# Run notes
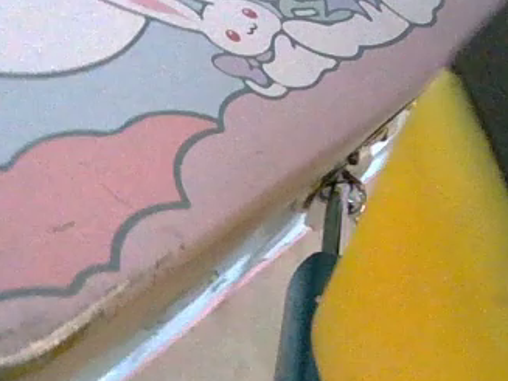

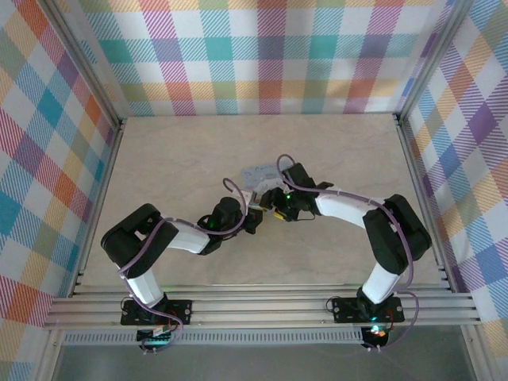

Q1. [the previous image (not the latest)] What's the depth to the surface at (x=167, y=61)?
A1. About 0.082 m.

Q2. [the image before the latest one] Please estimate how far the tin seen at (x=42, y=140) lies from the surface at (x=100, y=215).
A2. About 0.010 m.

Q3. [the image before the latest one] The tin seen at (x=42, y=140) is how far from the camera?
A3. About 0.069 m.

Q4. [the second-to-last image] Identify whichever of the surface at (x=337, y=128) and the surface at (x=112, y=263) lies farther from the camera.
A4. The surface at (x=337, y=128).

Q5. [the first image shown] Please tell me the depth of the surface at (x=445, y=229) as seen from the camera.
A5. About 0.047 m.

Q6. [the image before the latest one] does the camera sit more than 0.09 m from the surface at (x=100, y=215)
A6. Nope.

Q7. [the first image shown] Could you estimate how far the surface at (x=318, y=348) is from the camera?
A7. About 0.069 m.

